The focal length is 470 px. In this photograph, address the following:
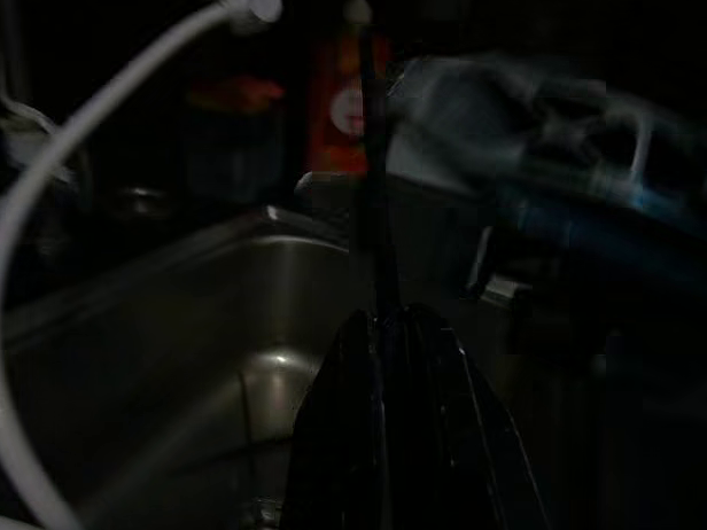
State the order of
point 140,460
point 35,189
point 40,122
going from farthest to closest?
point 140,460 → point 40,122 → point 35,189

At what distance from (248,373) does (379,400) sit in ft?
1.71

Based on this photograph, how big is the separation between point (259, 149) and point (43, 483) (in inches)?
16.83

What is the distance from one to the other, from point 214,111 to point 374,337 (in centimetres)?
48.6

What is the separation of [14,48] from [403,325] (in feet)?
1.25

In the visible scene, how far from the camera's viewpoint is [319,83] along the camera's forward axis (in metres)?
0.57

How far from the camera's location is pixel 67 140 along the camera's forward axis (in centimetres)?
27.1

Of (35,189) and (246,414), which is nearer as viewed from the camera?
(35,189)

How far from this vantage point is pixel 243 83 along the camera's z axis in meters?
0.52

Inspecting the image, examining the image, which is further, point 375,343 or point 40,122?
point 40,122

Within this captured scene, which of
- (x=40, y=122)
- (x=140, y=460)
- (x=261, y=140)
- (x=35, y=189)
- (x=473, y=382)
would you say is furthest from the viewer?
(x=261, y=140)

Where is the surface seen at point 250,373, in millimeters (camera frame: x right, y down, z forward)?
(-128, 134, 575)

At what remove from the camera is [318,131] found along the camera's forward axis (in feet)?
1.94

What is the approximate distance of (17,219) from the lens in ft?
0.80

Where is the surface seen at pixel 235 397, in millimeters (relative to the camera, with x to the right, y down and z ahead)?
(-140, 157, 552)

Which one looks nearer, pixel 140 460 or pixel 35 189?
pixel 35 189

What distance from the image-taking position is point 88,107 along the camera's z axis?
0.28 metres

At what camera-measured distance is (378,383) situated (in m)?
0.09

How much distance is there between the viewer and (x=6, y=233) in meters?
0.24

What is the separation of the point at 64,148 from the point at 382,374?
0.27m

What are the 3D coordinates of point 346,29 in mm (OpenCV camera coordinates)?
(-9, -281, 548)

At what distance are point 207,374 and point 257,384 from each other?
69 mm

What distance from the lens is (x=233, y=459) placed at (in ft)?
1.65
